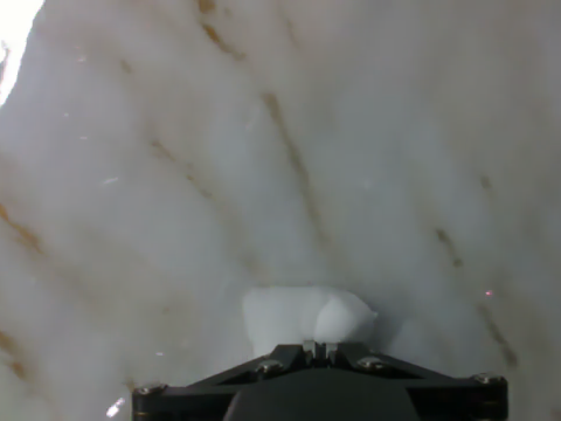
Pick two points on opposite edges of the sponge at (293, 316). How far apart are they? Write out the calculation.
Actual size ≈ 6.6 cm
Edge pixels: (243, 323), (370, 307)
Apparent size = √((370 − 243)² + (323 − 307)²) = 128 px
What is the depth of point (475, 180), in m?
0.267
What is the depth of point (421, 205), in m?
0.269
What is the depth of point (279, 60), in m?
0.266
